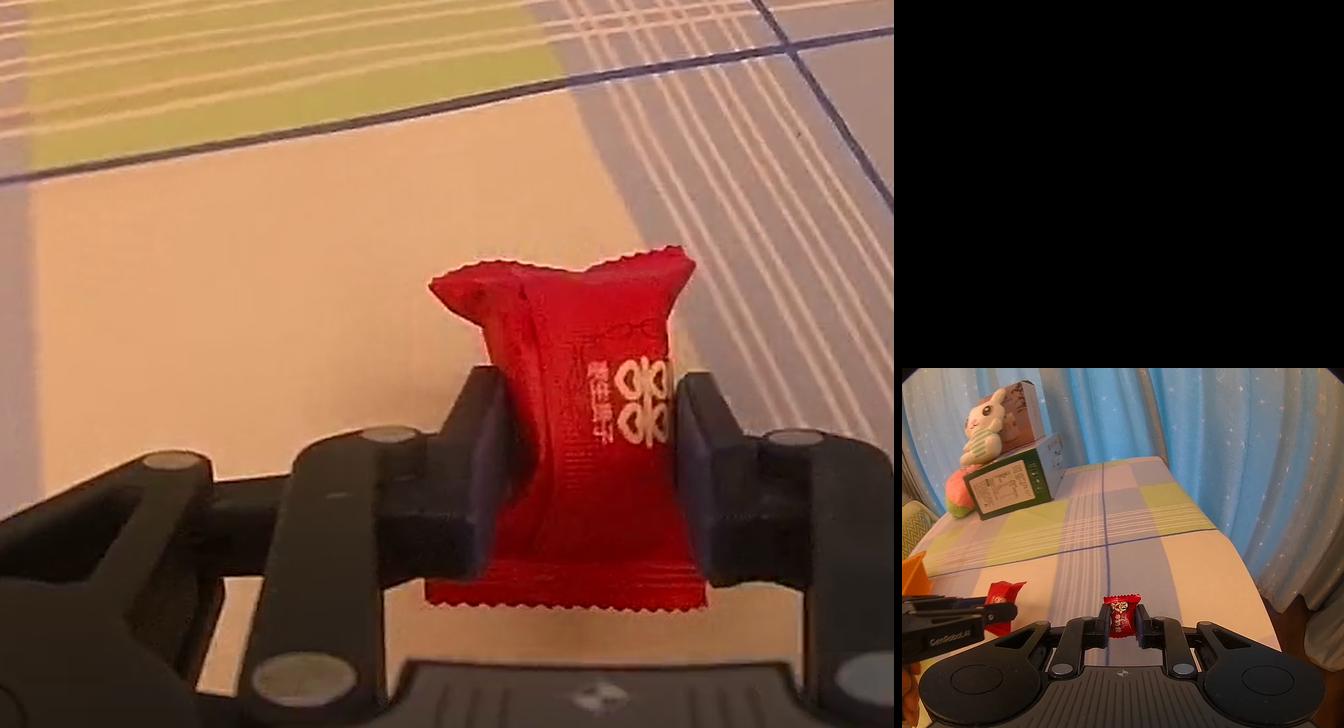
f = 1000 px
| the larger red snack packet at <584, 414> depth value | 0.15 m |
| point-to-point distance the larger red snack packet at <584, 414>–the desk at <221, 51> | 0.17 m |
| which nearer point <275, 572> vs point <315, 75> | Point <275, 572> |
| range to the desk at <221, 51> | 0.27 m |
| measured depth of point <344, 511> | 0.09 m |
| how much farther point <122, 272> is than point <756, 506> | 0.12 m |
